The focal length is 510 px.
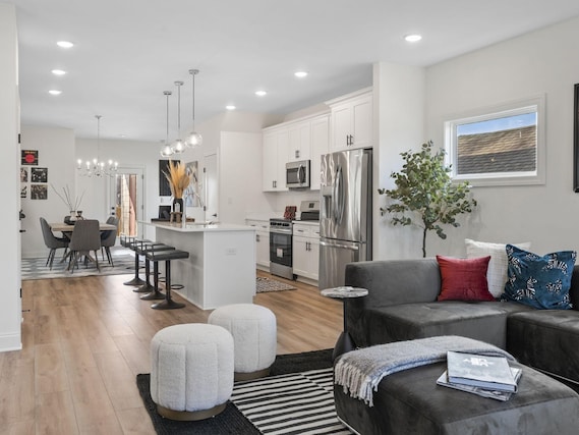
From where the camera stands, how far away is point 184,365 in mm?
2542

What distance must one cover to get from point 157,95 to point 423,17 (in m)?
4.23

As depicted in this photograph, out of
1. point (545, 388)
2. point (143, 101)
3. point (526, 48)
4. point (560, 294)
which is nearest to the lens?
point (545, 388)

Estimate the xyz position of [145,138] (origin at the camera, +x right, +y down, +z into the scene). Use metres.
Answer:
(-3.40, -1.87, 11.85)

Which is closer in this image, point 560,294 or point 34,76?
point 560,294

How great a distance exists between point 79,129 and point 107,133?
0.71m

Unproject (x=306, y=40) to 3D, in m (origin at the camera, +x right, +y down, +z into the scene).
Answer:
(0.16, -1.67, 4.76)

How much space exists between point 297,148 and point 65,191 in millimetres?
5446

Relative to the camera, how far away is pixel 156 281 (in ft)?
19.0

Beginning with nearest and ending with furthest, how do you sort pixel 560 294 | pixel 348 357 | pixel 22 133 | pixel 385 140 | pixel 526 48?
pixel 348 357, pixel 560 294, pixel 526 48, pixel 385 140, pixel 22 133

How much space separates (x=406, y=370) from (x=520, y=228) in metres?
2.97

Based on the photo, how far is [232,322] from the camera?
3.14m

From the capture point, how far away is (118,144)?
481 inches

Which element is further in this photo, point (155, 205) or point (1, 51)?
point (155, 205)

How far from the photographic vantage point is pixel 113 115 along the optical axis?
8886 mm

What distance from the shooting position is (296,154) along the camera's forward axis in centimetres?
764

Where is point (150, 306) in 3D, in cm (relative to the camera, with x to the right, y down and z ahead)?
(-150, 95, 540)

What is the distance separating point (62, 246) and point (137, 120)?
2643 millimetres

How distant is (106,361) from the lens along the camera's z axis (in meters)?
3.54

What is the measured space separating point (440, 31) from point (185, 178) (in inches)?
132

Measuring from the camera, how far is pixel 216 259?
5251 mm

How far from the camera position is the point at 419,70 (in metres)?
5.70
